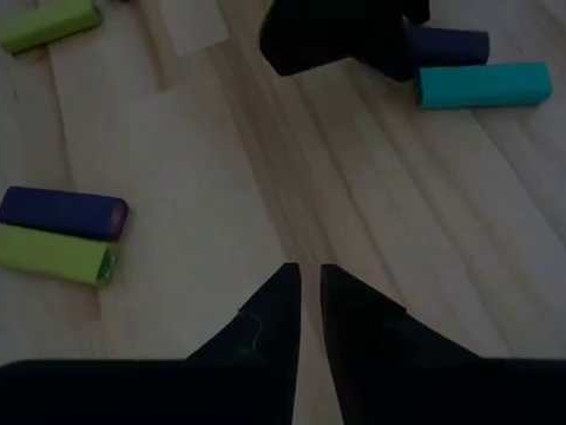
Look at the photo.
lateral correction for the yellow-green block at (65, 257): 13 centimeters to the left.
gripper move toward the teal oblong plastic block at (513, 84): 13 centimeters to the right, 5 centimeters up, 15 centimeters forward.
fingers to the yellow-green block at (65, 257) forward along the gripper's pointing direction: 10 centimeters.
